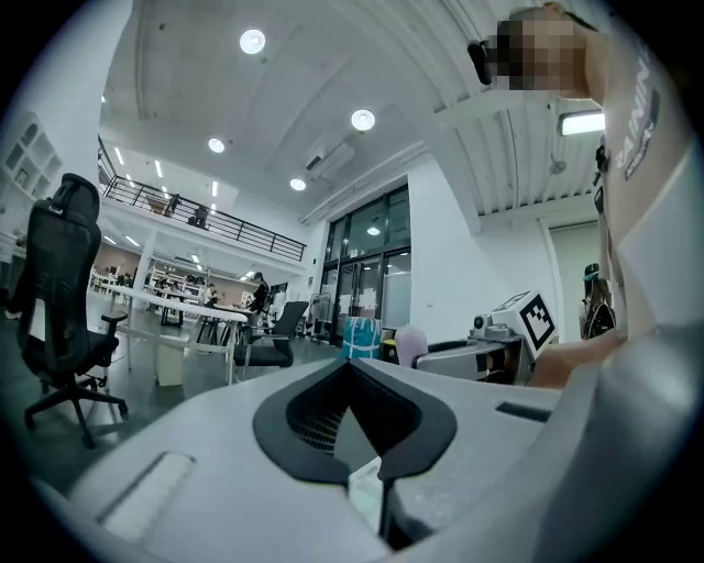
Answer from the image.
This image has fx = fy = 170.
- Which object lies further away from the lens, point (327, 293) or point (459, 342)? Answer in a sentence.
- Point (327, 293) is further.
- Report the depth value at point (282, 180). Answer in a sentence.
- It's roughly 17.3 ft from the lens.
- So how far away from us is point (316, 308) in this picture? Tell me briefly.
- About 17.0 ft.
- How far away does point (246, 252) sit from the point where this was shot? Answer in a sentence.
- The depth is 16.3 ft.
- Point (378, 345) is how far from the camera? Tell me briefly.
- 8.2 ft or so.
